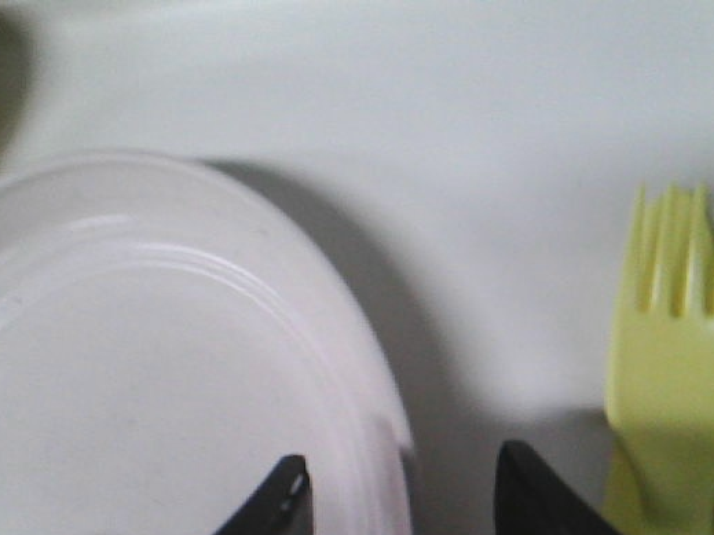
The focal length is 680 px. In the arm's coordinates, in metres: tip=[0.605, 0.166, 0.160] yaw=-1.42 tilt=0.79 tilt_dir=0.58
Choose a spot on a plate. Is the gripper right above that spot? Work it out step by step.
Plate: pixel (163, 340)
Where the gripper would land: (470, 509)
Error right in the image ≈ -0.081 m
Error up in the image ≈ 0.047 m
Image right, in the arm's axes = (cos(yaw), sin(yaw)) = (cos(-1.42), sin(-1.42)) = (0.150, -0.989)
Image up, in the arm's axes = (-sin(yaw), cos(yaw)) = (0.989, 0.150)
Move = error right · image right + error up · image up = -0.081 · (0.150, -0.989) + 0.047 · (0.989, 0.150) = (0.034, 0.087) m
New position = tip + move = (0.605, 0.166) + (0.034, 0.087) = (0.639, 0.253) m
Length of the move = √(0.034² + 0.087²) = 0.093 m
Lined up (within 0.02 m)? 0.093 ≥ 0.02, so no
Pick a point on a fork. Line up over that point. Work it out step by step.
Fork: pixel (676, 395)
Where the gripper would land: (470, 509)
Error right in the image ≈ 0.043 m
Error up in the image ≈ 0.018 m
Image right, in the arm's axes = (cos(yaw), sin(yaw)) = (cos(-1.42), sin(-1.42)) = (0.150, -0.989)
Image up, in the arm's axes = (-sin(yaw), cos(yaw)) = (0.989, 0.150)
Move = error right · image right + error up · image up = 0.043 · (0.150, -0.989) + 0.018 · (0.989, 0.150) = (0.024, -0.040) m
New position = tip + move = (0.605, 0.166) + (0.024, -0.040) = (0.629, 0.126) m
Length of the move = √(0.024² + (-0.040)²) = 0.047 m
Lined up already (within 0.02 m)? 0.047 ≥ 0.02, so no
